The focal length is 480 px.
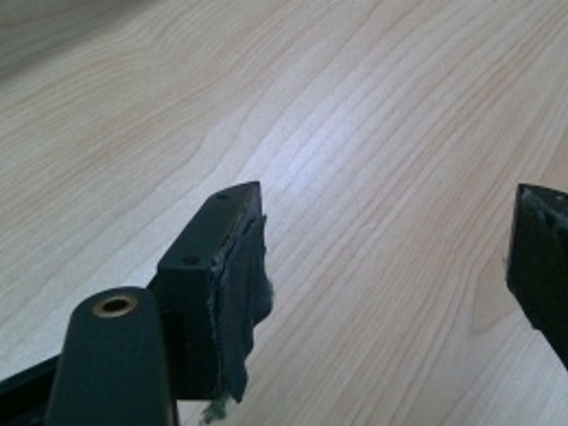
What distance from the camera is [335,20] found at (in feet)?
0.753

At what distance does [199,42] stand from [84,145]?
6.8 centimetres

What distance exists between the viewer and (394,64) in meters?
0.223

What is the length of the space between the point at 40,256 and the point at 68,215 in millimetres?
17

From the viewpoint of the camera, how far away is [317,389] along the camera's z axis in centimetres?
15.9

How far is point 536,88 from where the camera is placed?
9.05 inches

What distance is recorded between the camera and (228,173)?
0.188m

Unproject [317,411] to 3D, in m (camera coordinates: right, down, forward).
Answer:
(0.012, 0.066, 0.157)

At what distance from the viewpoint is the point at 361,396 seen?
160 mm

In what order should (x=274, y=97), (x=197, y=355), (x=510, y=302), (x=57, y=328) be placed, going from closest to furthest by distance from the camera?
(x=197, y=355)
(x=57, y=328)
(x=510, y=302)
(x=274, y=97)

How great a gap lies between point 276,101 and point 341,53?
0.144 ft

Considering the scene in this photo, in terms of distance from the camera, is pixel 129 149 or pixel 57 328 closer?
pixel 57 328

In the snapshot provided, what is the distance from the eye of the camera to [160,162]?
7.35 inches

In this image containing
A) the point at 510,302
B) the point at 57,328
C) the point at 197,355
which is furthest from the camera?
the point at 510,302

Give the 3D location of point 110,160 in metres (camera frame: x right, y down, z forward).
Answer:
(-0.064, -0.019, 0.185)

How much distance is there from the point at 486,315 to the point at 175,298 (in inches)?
5.58

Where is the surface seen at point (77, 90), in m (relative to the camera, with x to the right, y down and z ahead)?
(-0.080, -0.048, 0.195)

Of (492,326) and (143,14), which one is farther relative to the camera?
(143,14)

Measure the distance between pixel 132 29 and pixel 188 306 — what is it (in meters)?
0.172

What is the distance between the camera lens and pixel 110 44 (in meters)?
0.206

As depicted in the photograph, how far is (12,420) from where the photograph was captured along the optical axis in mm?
68

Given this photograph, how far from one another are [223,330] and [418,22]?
0.213m

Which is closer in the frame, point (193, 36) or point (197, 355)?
point (197, 355)
